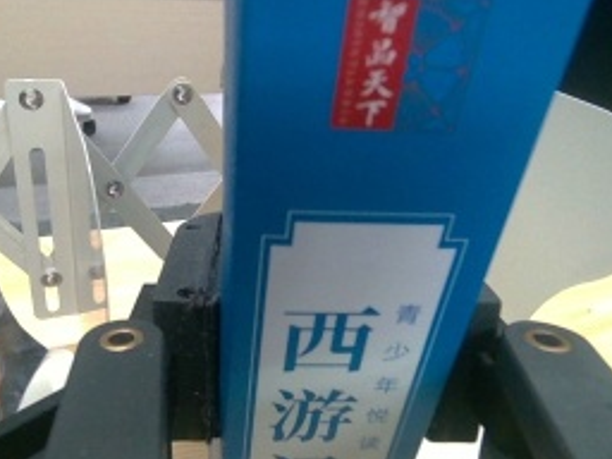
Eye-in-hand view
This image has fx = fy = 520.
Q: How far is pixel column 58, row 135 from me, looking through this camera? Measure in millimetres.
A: Maybe 222 millimetres.
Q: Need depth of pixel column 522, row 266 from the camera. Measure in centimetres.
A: Somewhere near 27.2 centimetres.
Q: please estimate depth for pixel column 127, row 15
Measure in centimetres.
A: Estimated at 126.9 centimetres.
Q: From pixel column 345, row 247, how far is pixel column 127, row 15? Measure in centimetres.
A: Straight line: 140.1 centimetres.
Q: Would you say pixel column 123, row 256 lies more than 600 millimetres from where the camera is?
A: Nope.
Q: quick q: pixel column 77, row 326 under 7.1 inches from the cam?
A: Nope.
